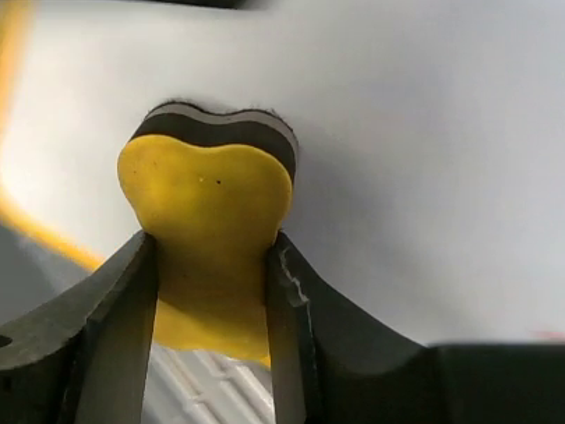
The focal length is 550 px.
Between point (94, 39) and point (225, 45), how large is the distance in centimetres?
3.3

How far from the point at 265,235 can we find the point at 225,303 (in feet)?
0.080

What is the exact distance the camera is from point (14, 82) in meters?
0.137

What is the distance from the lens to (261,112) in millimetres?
135

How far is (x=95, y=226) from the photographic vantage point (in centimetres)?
16.4

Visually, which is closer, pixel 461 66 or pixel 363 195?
pixel 461 66

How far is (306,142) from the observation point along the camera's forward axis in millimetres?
141

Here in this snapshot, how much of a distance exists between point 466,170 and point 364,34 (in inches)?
1.76

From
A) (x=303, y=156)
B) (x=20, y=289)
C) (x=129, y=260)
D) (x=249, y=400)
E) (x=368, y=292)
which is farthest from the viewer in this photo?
(x=20, y=289)

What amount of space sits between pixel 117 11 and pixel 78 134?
37 mm

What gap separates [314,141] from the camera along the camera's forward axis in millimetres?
140

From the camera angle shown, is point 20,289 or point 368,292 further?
point 20,289

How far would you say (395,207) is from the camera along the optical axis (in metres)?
0.150

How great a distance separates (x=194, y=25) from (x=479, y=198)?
0.084 meters

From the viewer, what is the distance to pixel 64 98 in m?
0.139

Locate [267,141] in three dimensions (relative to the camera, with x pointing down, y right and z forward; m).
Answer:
(-0.016, -0.004, 0.126)

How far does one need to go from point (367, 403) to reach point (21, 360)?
40 millimetres

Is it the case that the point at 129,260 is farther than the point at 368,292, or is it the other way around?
the point at 368,292

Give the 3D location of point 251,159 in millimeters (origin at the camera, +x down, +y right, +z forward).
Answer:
(-12, -7, 122)

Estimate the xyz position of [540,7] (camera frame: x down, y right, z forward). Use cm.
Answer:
(-4.3, 5.4, 11.5)

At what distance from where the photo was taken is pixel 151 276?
13.1 centimetres

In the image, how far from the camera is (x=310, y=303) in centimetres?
9.6

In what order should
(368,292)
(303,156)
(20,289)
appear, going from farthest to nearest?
(20,289), (368,292), (303,156)
